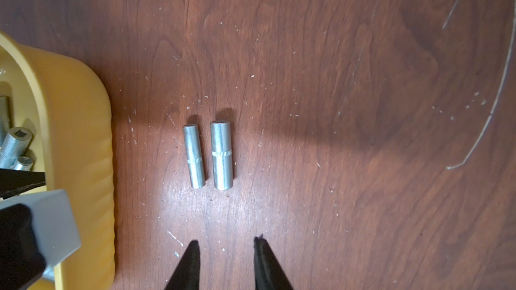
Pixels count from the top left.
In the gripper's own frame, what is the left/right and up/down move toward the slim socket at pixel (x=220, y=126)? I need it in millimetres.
10 mm to the left, 27 mm up.
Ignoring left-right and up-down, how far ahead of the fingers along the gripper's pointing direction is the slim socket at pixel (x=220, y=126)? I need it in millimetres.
71 mm.
